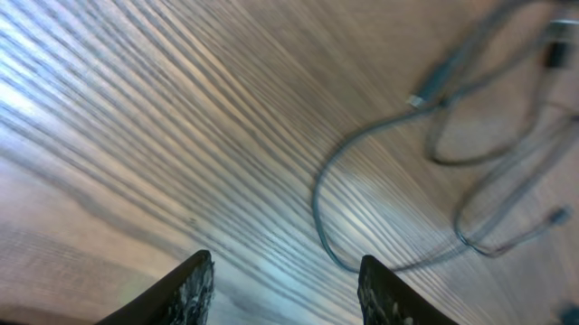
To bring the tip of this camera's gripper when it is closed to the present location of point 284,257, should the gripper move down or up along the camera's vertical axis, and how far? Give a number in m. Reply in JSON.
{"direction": "down", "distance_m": 0.044}

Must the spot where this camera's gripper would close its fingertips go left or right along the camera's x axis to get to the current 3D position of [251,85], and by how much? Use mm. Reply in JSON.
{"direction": "left", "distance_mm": 21}

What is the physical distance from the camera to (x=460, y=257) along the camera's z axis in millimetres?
315

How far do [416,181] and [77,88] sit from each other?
23.0 centimetres

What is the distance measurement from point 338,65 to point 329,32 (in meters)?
0.02

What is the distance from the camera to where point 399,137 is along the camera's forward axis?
8.15 inches

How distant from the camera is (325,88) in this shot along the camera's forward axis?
0.17 metres

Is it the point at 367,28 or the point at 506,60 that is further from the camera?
the point at 506,60

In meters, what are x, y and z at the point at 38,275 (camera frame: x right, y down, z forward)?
(-0.165, 0.074, 0.190)

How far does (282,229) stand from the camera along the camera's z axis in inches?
8.84

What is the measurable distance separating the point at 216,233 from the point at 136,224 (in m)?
0.05

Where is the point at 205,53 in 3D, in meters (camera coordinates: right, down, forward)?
(-0.042, -0.055, 0.147)

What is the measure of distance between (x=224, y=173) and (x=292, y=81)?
0.07 m

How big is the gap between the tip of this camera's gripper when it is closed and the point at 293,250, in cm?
15.0

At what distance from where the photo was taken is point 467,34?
17.9 cm

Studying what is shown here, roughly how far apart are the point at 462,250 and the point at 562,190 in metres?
0.12

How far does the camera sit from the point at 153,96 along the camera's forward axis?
15.1 cm

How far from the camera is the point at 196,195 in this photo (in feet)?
0.62

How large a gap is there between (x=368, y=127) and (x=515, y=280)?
1.171 ft

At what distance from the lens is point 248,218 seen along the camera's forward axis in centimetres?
21.0

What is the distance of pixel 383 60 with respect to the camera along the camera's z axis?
0.17m

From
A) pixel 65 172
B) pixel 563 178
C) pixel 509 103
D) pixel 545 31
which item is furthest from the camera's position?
pixel 563 178

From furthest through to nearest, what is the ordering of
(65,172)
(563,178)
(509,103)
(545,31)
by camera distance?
(563,178) > (509,103) > (545,31) > (65,172)

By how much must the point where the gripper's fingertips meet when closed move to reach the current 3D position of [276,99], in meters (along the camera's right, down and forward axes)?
(-0.007, -0.070, 0.074)

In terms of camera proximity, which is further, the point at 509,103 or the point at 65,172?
the point at 509,103

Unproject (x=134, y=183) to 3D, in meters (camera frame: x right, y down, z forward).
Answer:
(-0.093, 0.012, 0.174)

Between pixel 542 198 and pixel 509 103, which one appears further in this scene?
pixel 542 198
